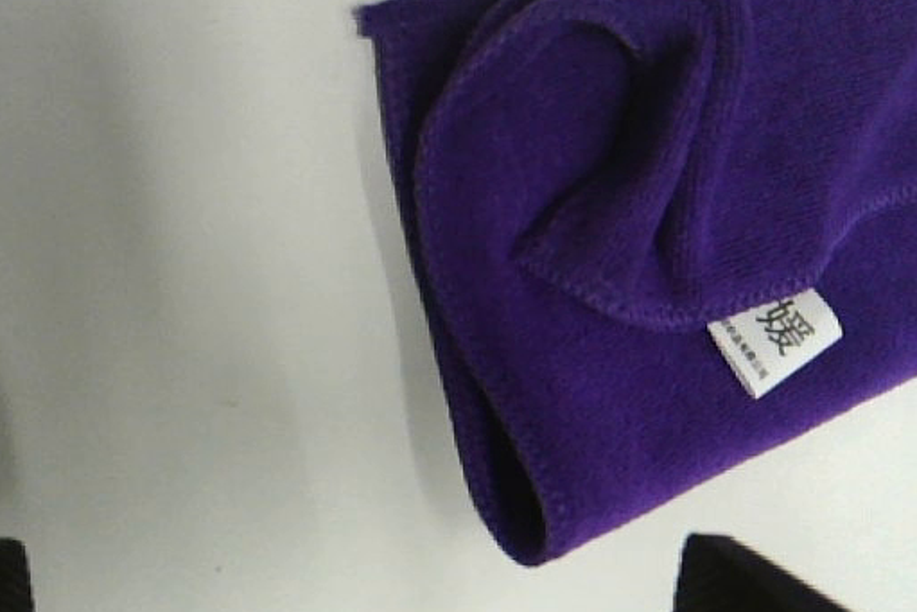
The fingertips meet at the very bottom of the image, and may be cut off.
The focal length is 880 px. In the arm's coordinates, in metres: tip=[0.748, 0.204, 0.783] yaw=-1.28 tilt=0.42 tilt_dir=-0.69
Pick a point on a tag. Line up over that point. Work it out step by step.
Tag: pixel (774, 336)
Going straight down, the gripper lands at: (231, 474)
Offset right in the picture ≈ 0.136 m
Offset up in the picture ≈ 0.028 m
Picture right, in the arm's axes = (cos(yaw), sin(yaw)) = (cos(-1.28), sin(-1.28)) = (0.287, -0.958)
Picture up, in the arm's axes = (-sin(yaw), cos(yaw)) = (0.958, 0.287)
Move = offset right × picture right + offset up × picture up = 0.136 × (0.287, -0.958) + 0.028 × (0.958, 0.287) = (0.066, -0.122) m
Target = tip + move = (0.748, 0.204) + (0.066, -0.122) = (0.814, 0.082) m
Length of the move = √(0.066² + (-0.122)²) = 0.139 m
Lined up already (within 0.02 m)? 0.139 ≥ 0.02, so no
